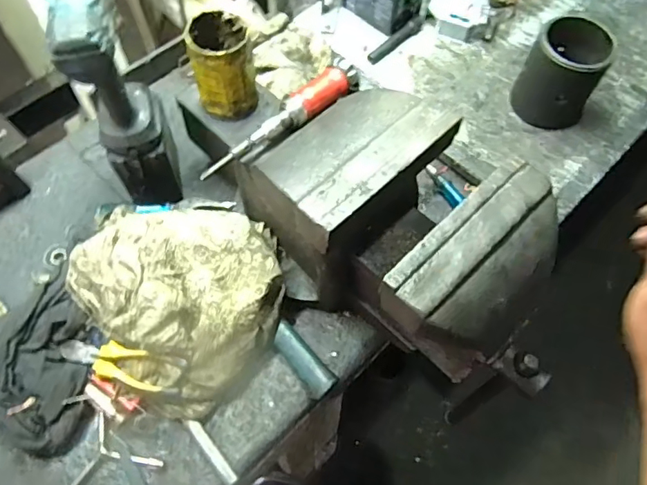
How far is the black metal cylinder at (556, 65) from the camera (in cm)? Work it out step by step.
Edges: (590, 18), (533, 125)
Real span: about 18.8 cm
Span in the image = sqrt((590 - 533)^2 + (125 - 18)^2) = 121 px
Focal length: about 520 px
Depth = focal length * real span / span in the image = 520 * 18.8 / 121 = 80.8 cm
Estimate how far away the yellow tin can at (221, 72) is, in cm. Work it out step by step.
Edges: (211, 11), (233, 120)
Real span: about 14.0 cm
Span in the image = sqrt((233 - 211)^2 + (120 - 11)^2) = 111 px
Depth = focal length * real span / span in the image = 520 * 14.0 / 111 = 65.6 cm
